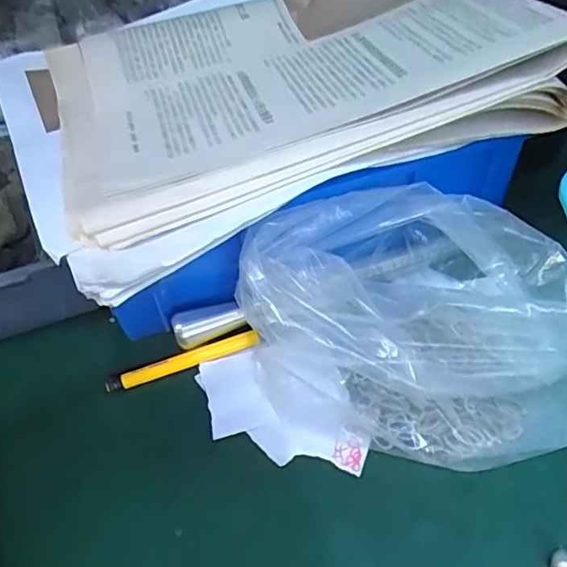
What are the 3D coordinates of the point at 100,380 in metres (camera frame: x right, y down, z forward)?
(-0.105, 0.056, 0.325)

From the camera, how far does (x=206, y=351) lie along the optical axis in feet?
1.085

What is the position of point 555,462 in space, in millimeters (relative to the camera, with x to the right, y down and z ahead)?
(137, 90, 275)

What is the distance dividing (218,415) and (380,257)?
0.132 metres

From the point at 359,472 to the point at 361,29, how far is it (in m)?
0.260

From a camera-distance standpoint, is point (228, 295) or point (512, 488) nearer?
point (512, 488)

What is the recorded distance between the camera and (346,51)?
0.324 m

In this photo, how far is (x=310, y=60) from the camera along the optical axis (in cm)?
32.7

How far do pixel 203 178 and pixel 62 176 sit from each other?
3.35 inches

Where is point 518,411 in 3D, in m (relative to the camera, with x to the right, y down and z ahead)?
(0.125, 0.068, 0.290)

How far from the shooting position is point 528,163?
43.2 centimetres

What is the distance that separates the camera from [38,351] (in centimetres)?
34.7

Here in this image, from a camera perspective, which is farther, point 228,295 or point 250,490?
point 228,295

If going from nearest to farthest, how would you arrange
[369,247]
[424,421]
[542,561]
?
[542,561], [424,421], [369,247]

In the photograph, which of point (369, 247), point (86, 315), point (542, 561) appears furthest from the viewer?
point (86, 315)

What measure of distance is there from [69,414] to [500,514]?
0.230 m

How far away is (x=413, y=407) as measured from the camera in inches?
11.69

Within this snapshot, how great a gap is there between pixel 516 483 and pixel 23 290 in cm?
28.6

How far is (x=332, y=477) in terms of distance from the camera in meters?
0.281

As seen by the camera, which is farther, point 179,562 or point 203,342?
point 203,342

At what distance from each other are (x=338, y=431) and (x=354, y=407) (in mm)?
15

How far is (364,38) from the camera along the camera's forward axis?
336 millimetres

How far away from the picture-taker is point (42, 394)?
32.0 centimetres
